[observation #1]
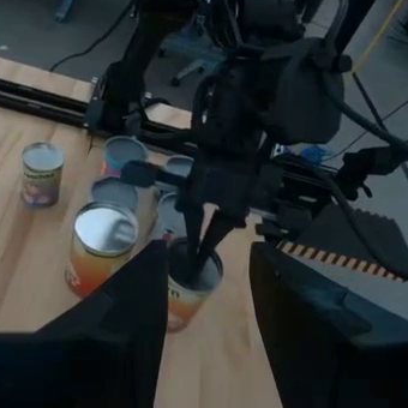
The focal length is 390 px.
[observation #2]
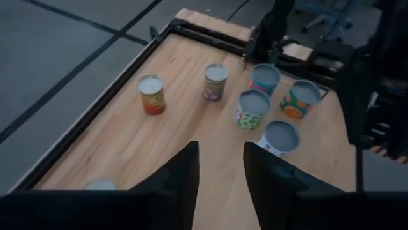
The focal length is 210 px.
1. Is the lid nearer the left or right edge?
right
